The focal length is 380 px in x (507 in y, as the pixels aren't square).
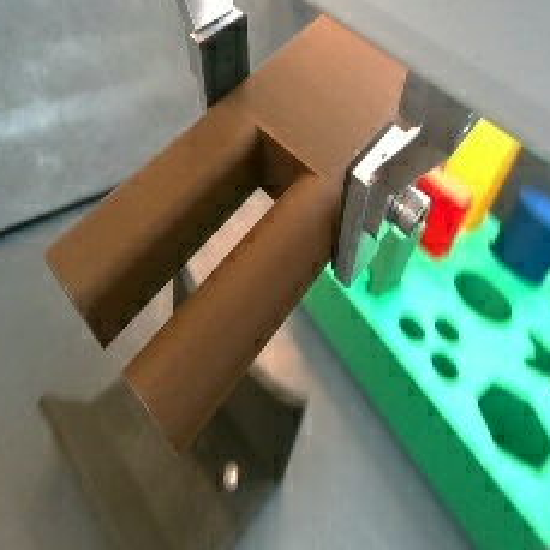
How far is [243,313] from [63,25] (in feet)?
1.327

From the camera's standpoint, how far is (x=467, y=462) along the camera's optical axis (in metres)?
0.252

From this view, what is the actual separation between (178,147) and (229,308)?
0.173 ft

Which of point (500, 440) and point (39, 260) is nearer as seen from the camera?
point (500, 440)

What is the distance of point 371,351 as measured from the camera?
0.301 m

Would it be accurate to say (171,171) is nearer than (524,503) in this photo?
Yes

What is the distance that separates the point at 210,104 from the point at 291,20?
0.535 metres

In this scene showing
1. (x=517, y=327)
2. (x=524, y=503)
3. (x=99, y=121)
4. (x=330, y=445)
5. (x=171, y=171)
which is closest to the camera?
(x=171, y=171)

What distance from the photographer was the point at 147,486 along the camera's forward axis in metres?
0.236

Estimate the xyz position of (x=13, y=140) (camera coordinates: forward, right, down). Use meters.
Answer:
(0.344, -0.249, -0.096)

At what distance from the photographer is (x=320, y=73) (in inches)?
5.92

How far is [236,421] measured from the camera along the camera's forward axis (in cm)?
27.1

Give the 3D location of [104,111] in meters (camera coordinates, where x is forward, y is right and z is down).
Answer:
(0.399, -0.186, -0.134)

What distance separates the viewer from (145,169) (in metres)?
0.127

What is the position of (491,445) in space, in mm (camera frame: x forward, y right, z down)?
(252, 143, 85)

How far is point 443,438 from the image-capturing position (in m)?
0.264

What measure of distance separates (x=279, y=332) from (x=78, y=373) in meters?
0.165

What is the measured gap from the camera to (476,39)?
0.063m

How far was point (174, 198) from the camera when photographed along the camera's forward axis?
122mm

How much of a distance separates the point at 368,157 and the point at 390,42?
3.3 centimetres

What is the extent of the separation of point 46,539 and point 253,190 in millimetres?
200

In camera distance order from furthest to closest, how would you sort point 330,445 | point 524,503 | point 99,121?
point 99,121
point 330,445
point 524,503

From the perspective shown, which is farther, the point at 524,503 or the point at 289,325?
the point at 289,325
